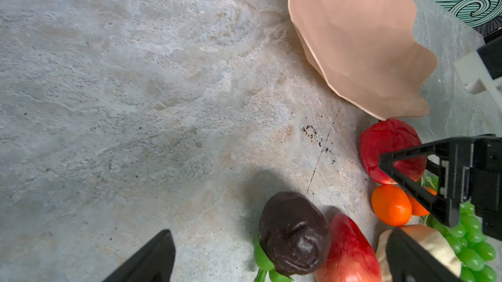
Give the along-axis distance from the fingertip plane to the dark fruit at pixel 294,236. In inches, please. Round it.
2 inches
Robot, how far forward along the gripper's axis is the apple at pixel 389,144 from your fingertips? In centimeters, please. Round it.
15 centimeters
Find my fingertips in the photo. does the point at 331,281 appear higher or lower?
lower
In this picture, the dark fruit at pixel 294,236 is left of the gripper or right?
right
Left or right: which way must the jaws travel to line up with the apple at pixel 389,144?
right
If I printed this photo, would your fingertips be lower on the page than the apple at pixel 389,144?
yes
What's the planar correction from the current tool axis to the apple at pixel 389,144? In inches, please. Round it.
5 inches to the right, 2 inches down
